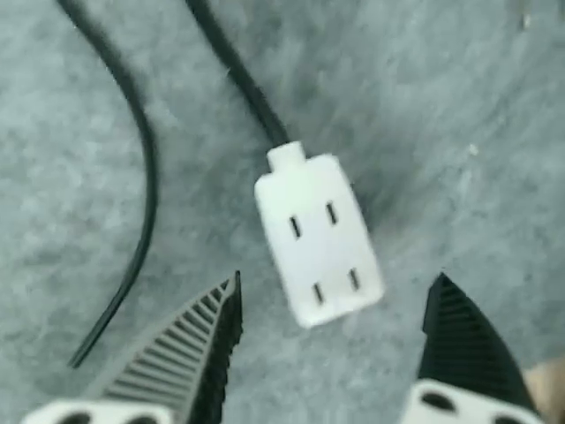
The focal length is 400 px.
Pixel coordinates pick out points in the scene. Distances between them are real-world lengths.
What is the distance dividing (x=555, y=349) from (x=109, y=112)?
0.541 ft

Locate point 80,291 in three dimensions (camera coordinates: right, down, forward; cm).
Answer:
(-6.0, 2.6, 12.4)

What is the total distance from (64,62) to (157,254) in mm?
57

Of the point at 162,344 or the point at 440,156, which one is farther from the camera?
the point at 440,156

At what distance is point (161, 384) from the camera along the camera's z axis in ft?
0.252

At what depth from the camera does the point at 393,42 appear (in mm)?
105

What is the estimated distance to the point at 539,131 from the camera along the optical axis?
114mm

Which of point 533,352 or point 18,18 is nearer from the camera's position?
point 18,18

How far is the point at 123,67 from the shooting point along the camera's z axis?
10.4 centimetres

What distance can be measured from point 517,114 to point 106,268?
0.127m

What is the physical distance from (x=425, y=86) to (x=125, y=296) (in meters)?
0.107

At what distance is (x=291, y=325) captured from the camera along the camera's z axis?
0.132 meters

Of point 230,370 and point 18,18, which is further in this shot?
point 230,370

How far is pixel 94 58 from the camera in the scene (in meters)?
0.103

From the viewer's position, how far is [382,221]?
0.122 m

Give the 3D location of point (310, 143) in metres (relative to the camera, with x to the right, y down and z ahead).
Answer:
(0.010, -0.018, 0.113)

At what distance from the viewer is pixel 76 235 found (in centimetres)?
11.9
